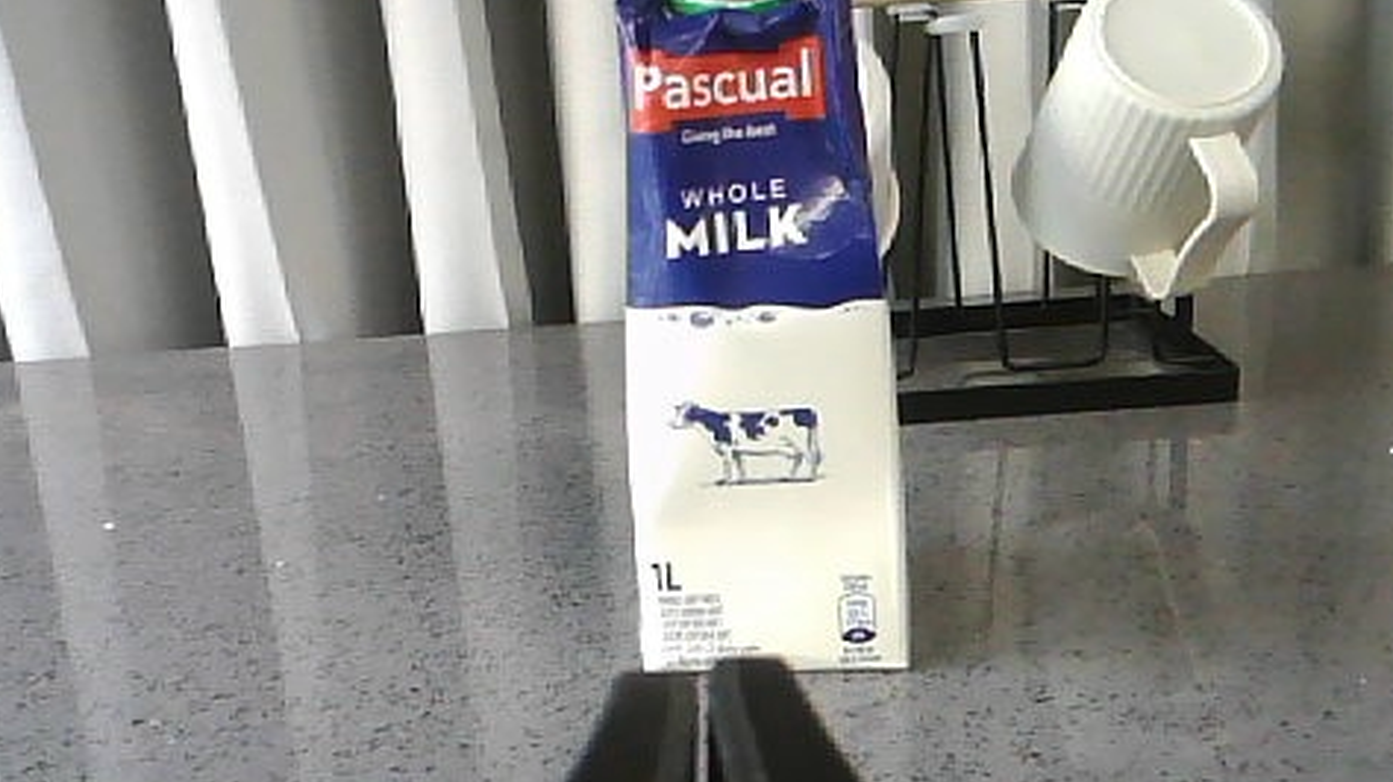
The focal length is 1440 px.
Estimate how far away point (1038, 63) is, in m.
0.749
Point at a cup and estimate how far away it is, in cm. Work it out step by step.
Position in the image: (1132, 183)
Endpoints: (1049, 81), (1254, 170)
Size in the image = √((1254 - 1049)² + (170 - 81)²) = 223 px
Actual size ≈ 8.5 cm
Depth = focal length · actual size / size in the image = 1440 · 8.5 / 223 = 54.9 cm
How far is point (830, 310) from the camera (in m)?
0.361
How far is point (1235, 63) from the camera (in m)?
0.526
